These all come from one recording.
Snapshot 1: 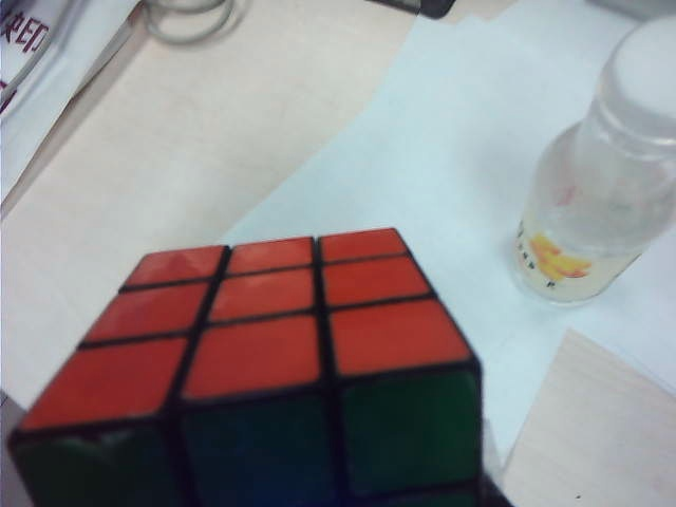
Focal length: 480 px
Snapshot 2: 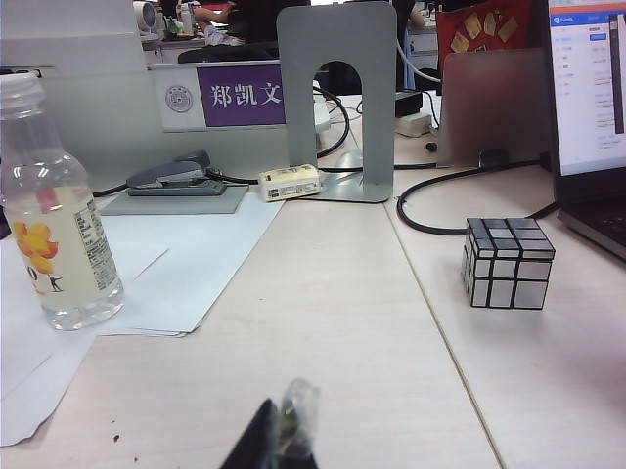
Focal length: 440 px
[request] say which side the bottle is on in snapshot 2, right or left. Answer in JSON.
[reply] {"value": "left"}
